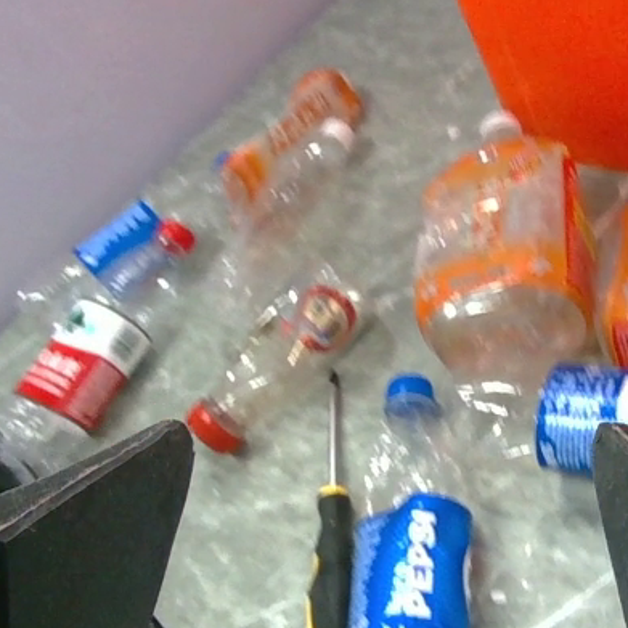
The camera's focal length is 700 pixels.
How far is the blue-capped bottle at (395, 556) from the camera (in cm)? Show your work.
Real size ≈ 6.0 cm
Edges: (355, 556), (469, 557)
Size in pixels = √((469 − 355)² + (557 − 556)²) = 114 px
Distance = focal length × real size ÷ size in pixels = 700 × 6.0 ÷ 114 = 36.8 cm
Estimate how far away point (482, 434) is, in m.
0.421
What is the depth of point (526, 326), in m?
0.383
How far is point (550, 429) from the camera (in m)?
0.350
